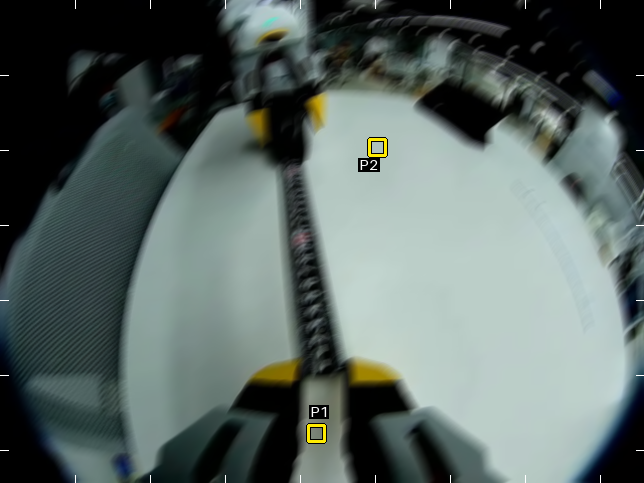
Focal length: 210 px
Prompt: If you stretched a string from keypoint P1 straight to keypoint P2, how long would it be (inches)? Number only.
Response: 12.8

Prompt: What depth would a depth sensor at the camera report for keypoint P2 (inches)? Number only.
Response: 10.6

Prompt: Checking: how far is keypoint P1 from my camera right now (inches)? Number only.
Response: 3.9

